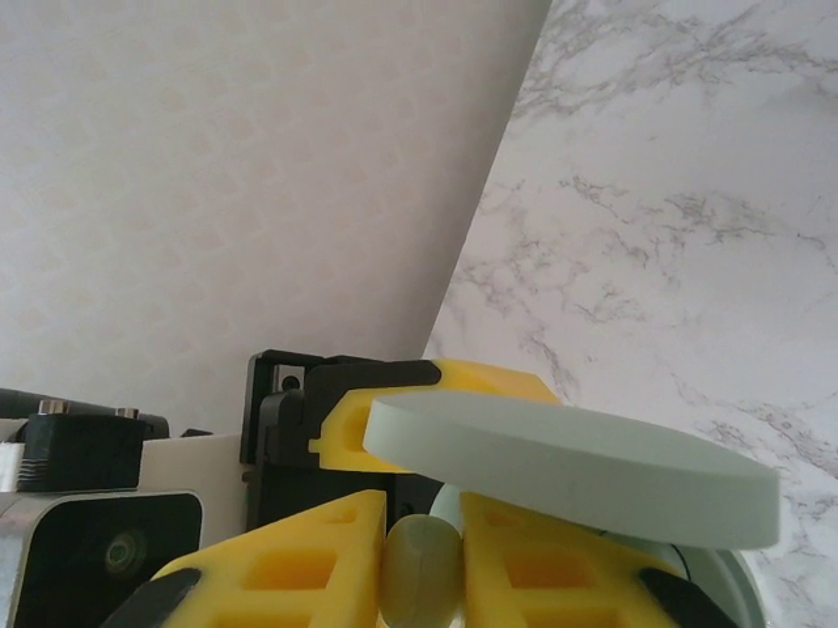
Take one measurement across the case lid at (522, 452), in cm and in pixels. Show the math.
Physical size: about 5.4 cm
Endpoints: (370, 418), (779, 511)
Size in pixels = sqrt((779 - 370)^2 + (511 - 418)^2) = 419 px
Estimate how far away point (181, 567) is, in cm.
6.4
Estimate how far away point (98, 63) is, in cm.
51.0
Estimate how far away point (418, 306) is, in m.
0.77
